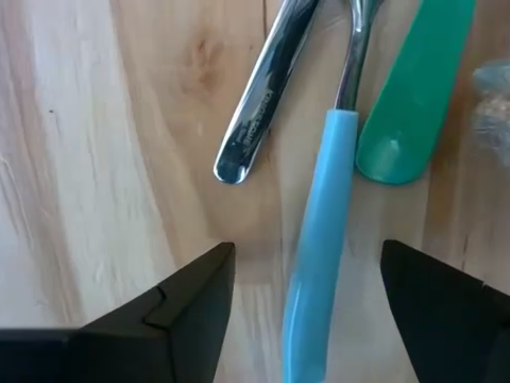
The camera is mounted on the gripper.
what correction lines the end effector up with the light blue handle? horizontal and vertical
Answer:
right by 0.3 cm; up by 1.4 cm
